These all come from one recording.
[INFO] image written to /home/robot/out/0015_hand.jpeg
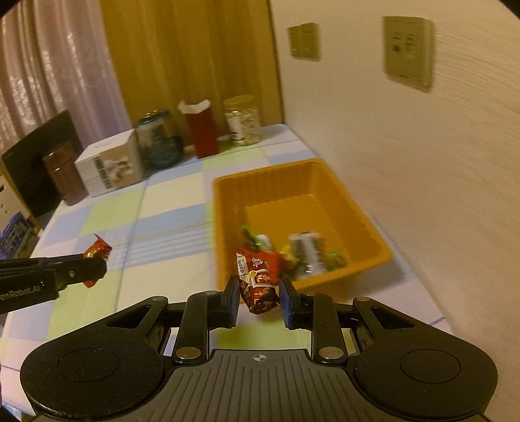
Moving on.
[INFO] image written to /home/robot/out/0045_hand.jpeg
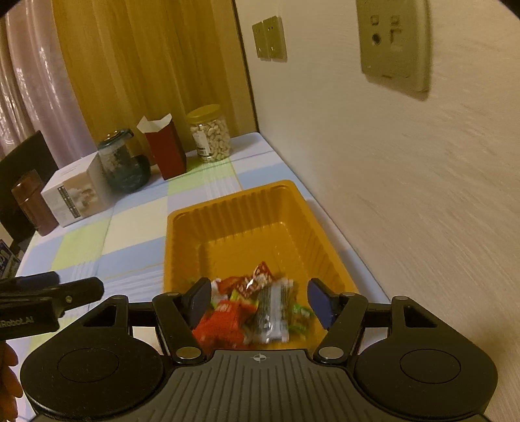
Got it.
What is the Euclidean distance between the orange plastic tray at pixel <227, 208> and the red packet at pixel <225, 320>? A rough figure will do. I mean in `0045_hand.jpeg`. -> 20 centimetres
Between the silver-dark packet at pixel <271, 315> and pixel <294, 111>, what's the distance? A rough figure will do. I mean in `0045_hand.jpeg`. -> 35 centimetres
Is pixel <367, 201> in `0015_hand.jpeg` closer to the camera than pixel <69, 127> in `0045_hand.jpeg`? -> yes
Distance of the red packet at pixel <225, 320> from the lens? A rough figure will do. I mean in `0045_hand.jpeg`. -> 25 centimetres
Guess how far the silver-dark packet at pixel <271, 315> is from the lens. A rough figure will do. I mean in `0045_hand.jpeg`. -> 28 centimetres
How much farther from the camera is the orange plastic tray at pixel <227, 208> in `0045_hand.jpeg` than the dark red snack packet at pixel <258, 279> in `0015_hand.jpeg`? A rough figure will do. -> 26 centimetres
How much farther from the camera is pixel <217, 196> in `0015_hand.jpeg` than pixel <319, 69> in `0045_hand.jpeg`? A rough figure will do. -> 14 centimetres
